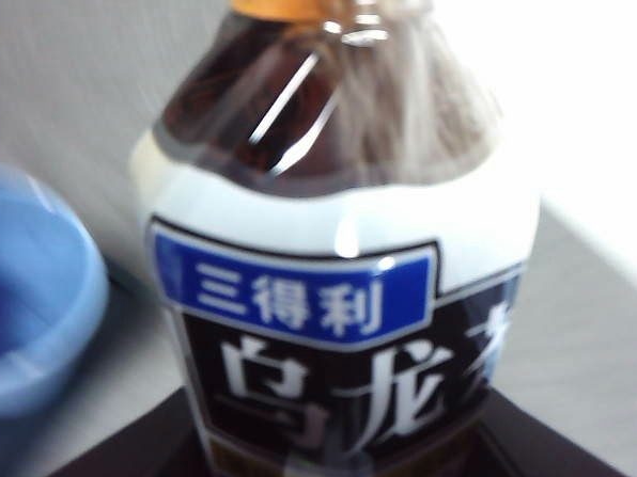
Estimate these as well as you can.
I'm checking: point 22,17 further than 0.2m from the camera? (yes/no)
Yes.
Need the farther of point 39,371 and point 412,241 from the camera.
The farther one is point 39,371.
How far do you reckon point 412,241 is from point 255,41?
Looks like 0.177m.
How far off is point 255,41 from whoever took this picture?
I'd estimate 0.208m.
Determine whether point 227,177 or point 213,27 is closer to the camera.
Closer: point 227,177
